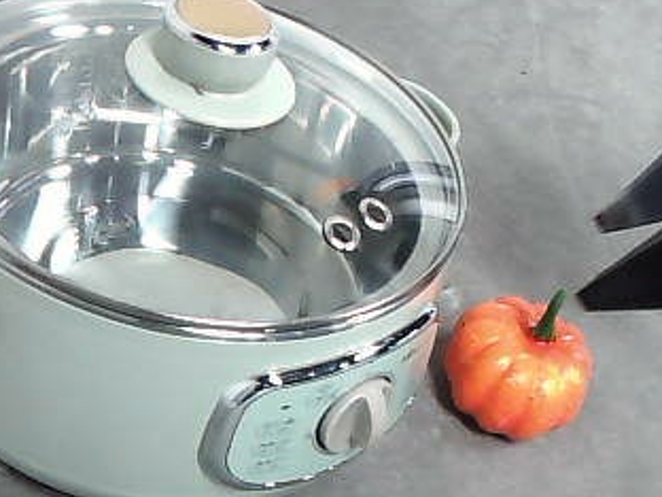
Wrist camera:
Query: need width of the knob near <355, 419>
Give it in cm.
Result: roughly 3.5 centimetres
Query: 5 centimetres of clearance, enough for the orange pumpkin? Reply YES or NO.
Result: NO
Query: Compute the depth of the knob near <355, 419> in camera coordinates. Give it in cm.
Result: roughly 40.5 centimetres
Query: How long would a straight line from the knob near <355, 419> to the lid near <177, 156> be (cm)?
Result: roughly 18.6 centimetres
